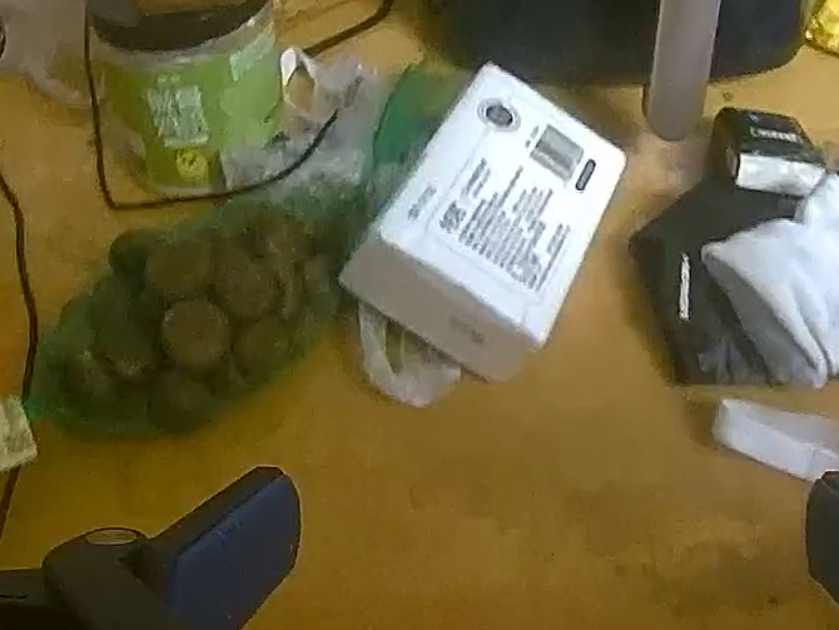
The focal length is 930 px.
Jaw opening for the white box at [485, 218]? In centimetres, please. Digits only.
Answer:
8.3
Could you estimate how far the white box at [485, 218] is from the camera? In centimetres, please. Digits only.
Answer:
38.9
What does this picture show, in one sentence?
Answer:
It shows a gripper's view of a tabletop cluttered with packages, bags, cloth and cables.
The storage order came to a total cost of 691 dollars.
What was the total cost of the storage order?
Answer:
The storage order cost 691 dollars.
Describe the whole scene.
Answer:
A cluttered wooden-looking surface holds a green mesh bag full of round brownish items, a white box with dark printing, and a clear container with a green label. On the right are some black items, a white cloth and a smaller white object, with a grey post standing near the back. Dark gripper parts show at the bottom edges, and thin black cables run along the left side.
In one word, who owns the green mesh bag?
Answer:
Unknown
